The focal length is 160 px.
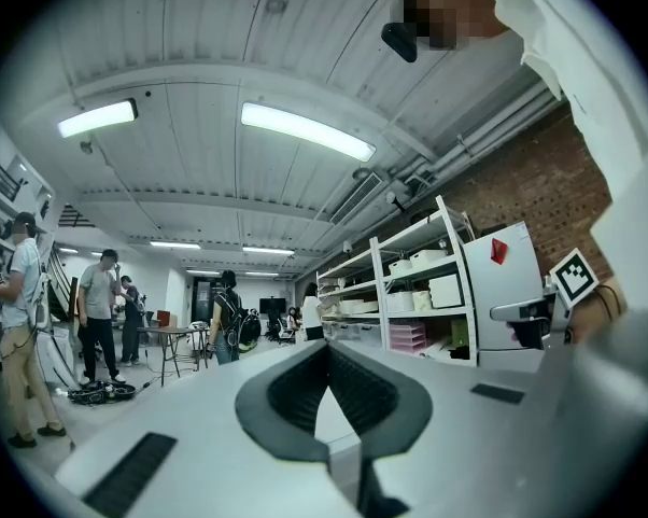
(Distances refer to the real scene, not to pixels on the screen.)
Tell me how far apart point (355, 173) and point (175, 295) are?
6.040 m

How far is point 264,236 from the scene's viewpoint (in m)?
3.979

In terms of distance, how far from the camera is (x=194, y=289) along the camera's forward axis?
4828 millimetres

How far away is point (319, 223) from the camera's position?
355.7 centimetres

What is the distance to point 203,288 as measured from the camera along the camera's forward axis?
4797mm

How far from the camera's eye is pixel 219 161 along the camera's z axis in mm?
1731

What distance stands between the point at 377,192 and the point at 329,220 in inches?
42.67

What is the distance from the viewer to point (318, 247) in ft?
16.096

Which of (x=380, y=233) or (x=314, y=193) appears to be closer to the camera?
(x=314, y=193)

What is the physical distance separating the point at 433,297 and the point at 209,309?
6.041m

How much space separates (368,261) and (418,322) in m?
1.290

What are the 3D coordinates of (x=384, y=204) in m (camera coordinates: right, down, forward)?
(0.950, -0.859, 2.378)

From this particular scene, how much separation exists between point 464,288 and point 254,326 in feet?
6.529

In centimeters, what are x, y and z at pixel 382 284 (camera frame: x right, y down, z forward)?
(73.5, 32.6, 195.7)

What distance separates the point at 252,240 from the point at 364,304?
3330mm

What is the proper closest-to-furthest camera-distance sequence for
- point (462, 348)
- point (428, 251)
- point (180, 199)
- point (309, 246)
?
point (462, 348) < point (428, 251) < point (180, 199) < point (309, 246)

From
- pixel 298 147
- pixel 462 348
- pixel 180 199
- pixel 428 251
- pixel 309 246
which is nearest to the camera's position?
pixel 462 348

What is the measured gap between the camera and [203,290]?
15.674 ft

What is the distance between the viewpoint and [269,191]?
2452 mm

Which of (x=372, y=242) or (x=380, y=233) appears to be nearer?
(x=372, y=242)

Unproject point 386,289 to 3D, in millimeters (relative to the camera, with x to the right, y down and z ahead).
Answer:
(818, 394, 2016)

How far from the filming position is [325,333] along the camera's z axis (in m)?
3.125

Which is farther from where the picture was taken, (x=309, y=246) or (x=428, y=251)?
(x=309, y=246)
